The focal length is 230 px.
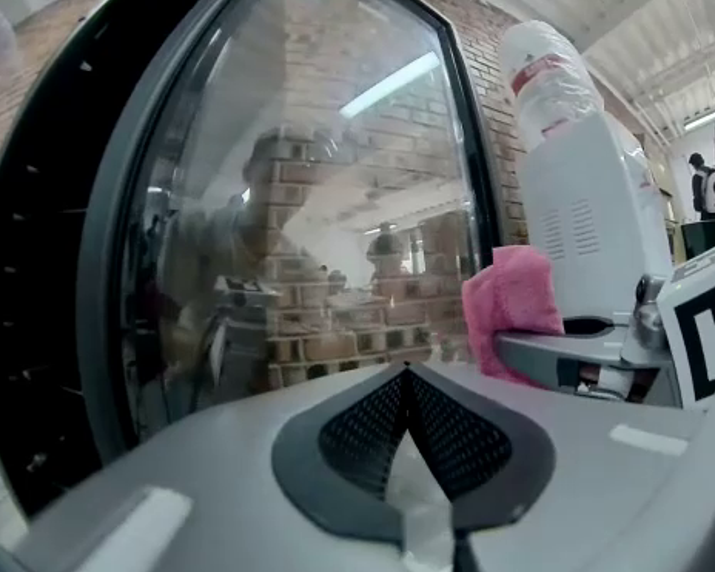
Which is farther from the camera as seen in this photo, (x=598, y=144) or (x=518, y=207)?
(x=518, y=207)

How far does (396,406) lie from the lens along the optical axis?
10.1 cm

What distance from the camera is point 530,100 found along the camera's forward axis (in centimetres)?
39.9

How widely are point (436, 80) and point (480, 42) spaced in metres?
1.08

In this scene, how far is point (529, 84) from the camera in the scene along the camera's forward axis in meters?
0.38

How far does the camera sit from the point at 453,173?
28.0 cm

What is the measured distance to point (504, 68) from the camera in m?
0.45

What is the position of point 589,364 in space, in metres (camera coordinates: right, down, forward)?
(0.124, 0.050, 0.089)

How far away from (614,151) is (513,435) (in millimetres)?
551

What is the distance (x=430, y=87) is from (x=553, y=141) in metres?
0.36

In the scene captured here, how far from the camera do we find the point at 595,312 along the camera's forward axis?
0.33 m

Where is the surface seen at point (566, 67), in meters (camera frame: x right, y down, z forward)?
(0.514, -0.559, 0.283)

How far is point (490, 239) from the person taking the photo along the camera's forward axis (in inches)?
10.03

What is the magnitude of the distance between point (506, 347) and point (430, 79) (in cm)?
39.3

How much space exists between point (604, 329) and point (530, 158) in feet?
1.78

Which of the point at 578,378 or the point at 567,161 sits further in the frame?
the point at 567,161

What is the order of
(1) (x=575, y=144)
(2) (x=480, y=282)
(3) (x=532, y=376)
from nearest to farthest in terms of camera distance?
1. (3) (x=532, y=376)
2. (2) (x=480, y=282)
3. (1) (x=575, y=144)

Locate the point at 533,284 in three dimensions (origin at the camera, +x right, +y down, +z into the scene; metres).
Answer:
(0.128, 0.002, 0.140)

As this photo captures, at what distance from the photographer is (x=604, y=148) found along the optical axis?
0.24m

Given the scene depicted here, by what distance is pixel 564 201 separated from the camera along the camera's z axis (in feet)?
1.20

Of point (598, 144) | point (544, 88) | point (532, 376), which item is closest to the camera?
point (532, 376)

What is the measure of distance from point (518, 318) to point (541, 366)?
42mm

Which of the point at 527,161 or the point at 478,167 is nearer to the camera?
the point at 478,167
